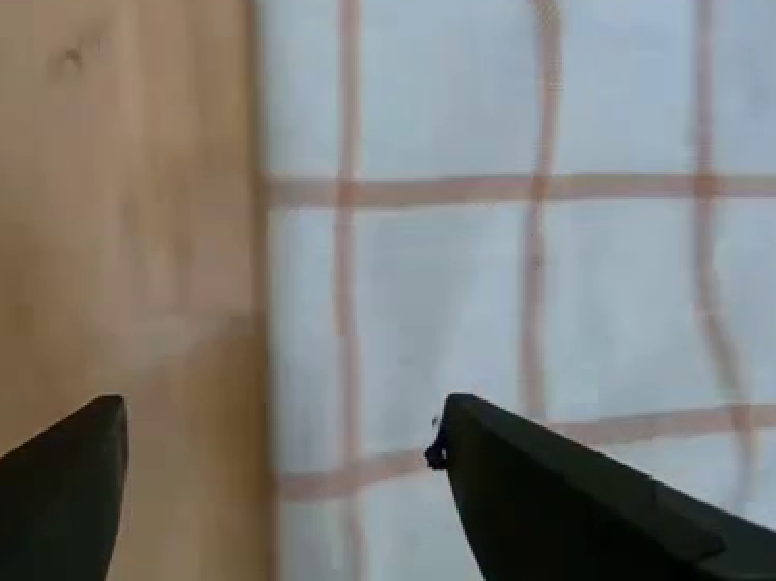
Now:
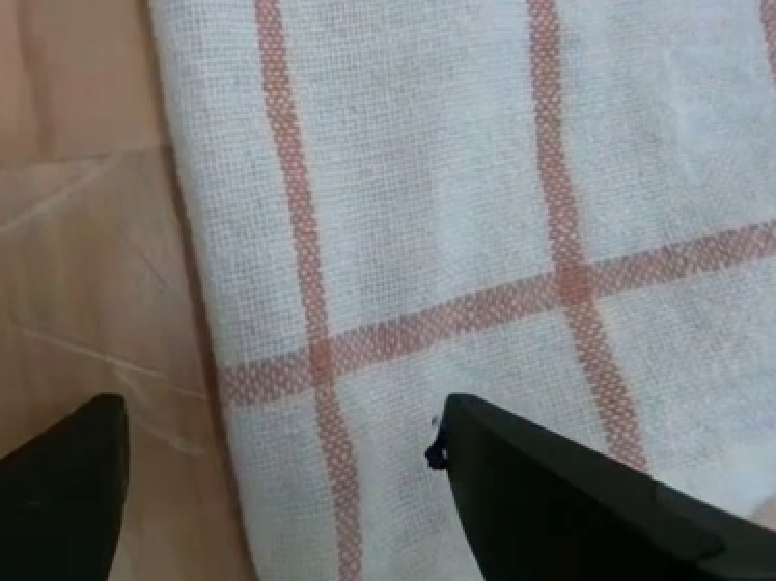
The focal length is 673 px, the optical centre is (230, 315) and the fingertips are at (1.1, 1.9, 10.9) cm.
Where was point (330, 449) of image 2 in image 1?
[350, 539]
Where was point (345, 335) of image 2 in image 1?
[371, 459]
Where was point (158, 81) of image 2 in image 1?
[261, 274]
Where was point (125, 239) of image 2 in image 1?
[224, 377]
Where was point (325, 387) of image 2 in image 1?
[351, 493]
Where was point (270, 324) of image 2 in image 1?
[317, 447]
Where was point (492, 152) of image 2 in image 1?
[483, 338]
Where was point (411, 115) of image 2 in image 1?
[430, 309]
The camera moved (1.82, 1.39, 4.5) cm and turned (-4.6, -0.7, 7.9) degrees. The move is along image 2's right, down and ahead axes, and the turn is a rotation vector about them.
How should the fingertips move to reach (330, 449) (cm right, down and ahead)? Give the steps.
Same point in image 1: (350, 539)
Lens distortion: small
Corrected for the turn = (350, 539) rotated by (4.6, 0.7, -7.9) degrees = (381, 462)
Disparity in x = 381 - 330 = 51 px
Pixels from centre = 381 - 230 = 151 px
Depth = (focal length * move right - pixels from centre * move ahead) / disparity = (673 * 1.82 - 151 * 4.5) / 51 = (1224.86 - 679.5) / 51 = 545.36 / 51 = 10.7 cm
Right of the camera = (x - centre x) * depth / focal length = (330 - 230) * 10.7 / 673 = 1.6 cm
Down from the camera = (y - centre y) * depth / focal length = (449 - 315) * 10.7 / 673 = 2.1 cm
From the fingertips = (right, down, depth) - fingertips = (1.6, 2.1, 10.7) - (1.1, 1.9, 10.9) = (0.5, 0.2, -0.2) cm
Between the fingers? yes
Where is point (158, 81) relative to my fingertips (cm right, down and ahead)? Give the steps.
Same point in image 1: (261, 274)
Lens distortion: small
Corrected for the turn = (261, 274) rotated by (4.6, 0.7, -7.9) degrees = (260, 215)
Disparity in y = 215 - 81 = 134 px
Pixels from centre = 215 - 315 = -100 px
Depth = (focal length * move down - pixels from centre * move ahead) / disparity = (673 * 1.39 - (-100) * 4.5) / 134 = (935.47 - (-450)) / 134 = 1385.47 / 134 = 10.3 cm
Right of the camera = (x - centre x) * depth / focal length = (158 - 230) * 10.3 / 673 = -1.1 cm
Down from the camera = (y - centre y) * depth / focal length = (81 - 315) * 10.3 / 673 = -3.6 cm
From the fingertips = (right, down, depth) - fingertips = (-1.1, -3.6, 10.3) - (1.1, 1.9, 10.9) = (-2.2, -5.5, -0.6) cm
Between the fingers? no
